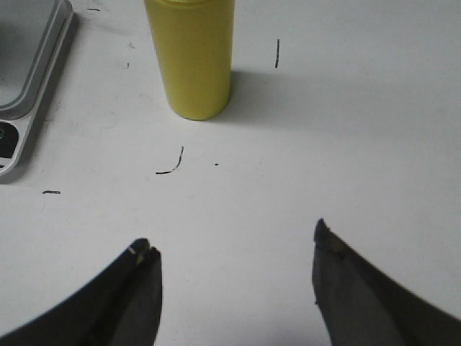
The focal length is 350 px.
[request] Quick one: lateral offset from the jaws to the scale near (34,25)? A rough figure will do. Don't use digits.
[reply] nineteen centimetres left
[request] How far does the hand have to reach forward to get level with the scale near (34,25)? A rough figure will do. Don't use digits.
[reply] twenty-six centimetres
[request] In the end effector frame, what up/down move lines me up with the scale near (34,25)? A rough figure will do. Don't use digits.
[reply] eight centimetres up
